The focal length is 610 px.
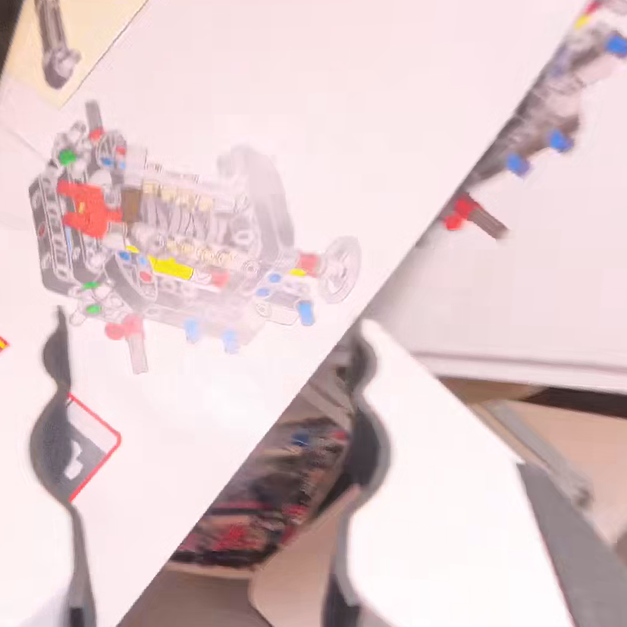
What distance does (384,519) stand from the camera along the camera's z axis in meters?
0.081

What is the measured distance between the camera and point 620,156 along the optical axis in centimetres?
14.9

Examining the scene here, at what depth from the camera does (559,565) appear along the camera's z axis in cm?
7.8

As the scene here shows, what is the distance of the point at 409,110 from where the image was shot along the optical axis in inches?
6.77

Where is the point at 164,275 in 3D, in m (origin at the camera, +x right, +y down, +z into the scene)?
(-0.044, -0.010, 0.168)

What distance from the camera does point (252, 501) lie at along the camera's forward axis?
1.590 feet

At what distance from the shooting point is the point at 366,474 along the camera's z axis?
0.351 feet

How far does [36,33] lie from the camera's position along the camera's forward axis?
188 millimetres

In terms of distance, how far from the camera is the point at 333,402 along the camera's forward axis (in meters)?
0.269

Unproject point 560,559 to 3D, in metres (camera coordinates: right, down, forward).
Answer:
(0.029, 0.031, 0.078)

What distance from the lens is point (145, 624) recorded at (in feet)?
1.304
